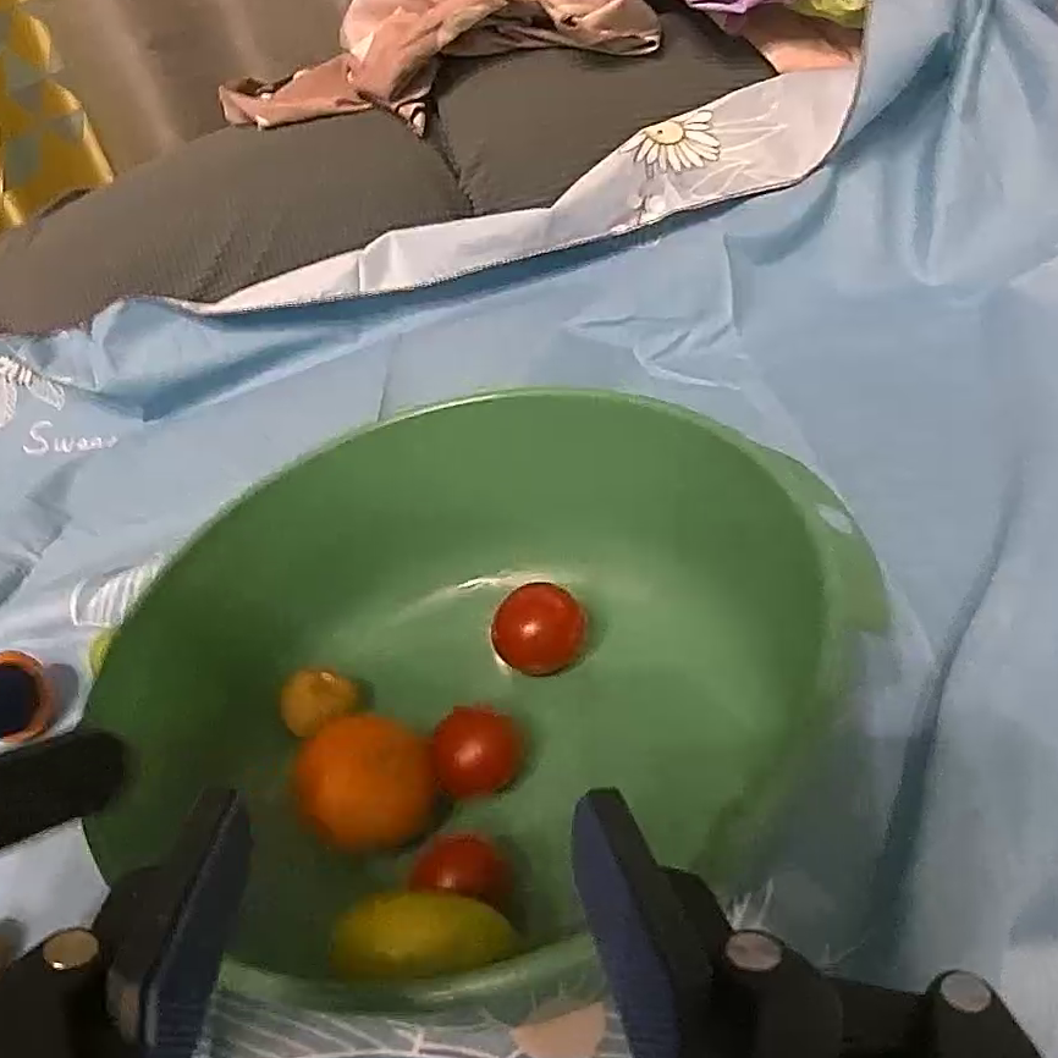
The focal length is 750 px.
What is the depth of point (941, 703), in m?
0.178
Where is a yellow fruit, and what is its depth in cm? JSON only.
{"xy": [315, 696], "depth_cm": 25.7}
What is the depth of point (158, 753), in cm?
22.0
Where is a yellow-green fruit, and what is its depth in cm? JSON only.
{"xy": [390, 935], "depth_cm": 16.4}
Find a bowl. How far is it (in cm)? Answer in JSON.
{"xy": [722, 576], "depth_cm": 22.2}
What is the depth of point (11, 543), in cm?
45.4
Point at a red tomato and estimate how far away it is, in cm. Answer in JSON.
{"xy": [539, 620], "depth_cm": 24.6}
